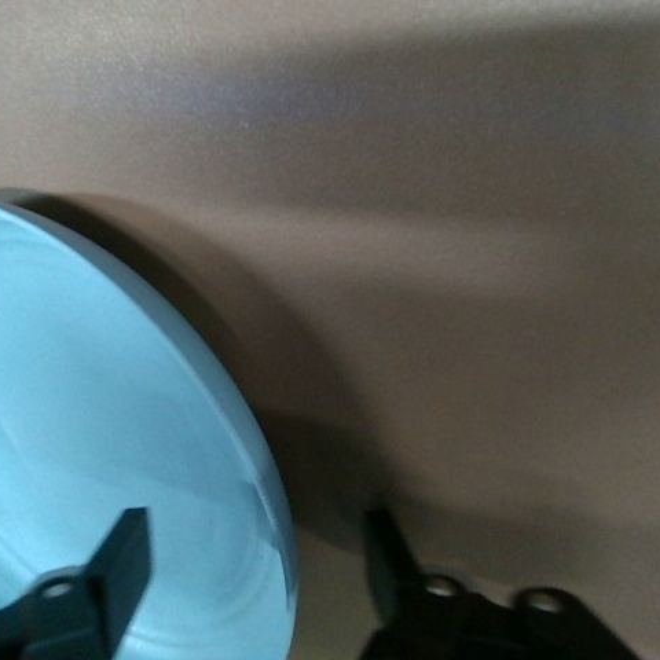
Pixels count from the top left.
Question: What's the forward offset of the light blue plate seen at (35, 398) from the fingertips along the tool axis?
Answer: approx. 38 mm

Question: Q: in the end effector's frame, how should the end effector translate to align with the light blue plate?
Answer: 85 mm left, then 31 mm up

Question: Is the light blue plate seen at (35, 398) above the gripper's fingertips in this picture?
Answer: yes

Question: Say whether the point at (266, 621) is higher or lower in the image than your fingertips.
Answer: lower

